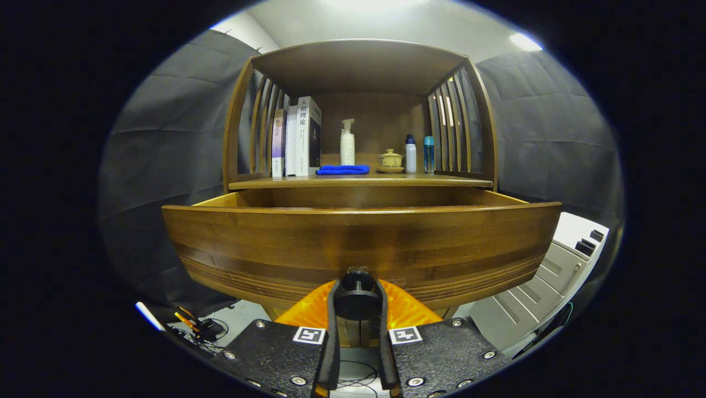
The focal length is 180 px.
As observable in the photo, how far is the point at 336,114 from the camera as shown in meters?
0.575

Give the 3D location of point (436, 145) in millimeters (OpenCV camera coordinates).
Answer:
(263, -232, 533)

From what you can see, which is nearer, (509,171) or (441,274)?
(441,274)

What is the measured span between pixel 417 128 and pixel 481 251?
58.9 centimetres

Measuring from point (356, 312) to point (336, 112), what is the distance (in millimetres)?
668

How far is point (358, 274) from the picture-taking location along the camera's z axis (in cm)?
14.1

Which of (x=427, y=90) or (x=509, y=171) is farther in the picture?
(x=509, y=171)

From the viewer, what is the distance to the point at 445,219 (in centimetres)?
13.9

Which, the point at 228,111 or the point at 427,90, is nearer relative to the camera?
the point at 228,111

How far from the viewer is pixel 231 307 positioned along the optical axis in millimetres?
785

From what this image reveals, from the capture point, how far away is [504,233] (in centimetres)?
14.0

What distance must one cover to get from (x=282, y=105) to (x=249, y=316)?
1260 mm

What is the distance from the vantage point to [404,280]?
15.3 centimetres

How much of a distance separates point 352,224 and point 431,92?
656mm

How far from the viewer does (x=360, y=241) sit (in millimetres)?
144

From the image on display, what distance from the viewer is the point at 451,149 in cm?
45.2

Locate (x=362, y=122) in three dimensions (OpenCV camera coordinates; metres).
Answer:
(0.015, -0.341, 0.584)
